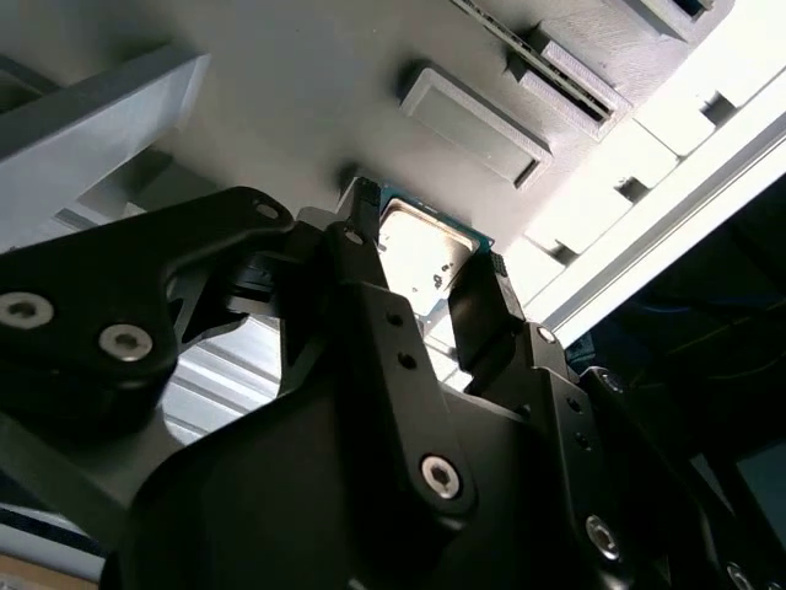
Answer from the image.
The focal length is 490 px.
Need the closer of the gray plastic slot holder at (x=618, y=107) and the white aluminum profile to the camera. gray plastic slot holder
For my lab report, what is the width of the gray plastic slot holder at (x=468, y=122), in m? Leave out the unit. 0.018
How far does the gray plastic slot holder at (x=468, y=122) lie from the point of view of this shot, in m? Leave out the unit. 0.174
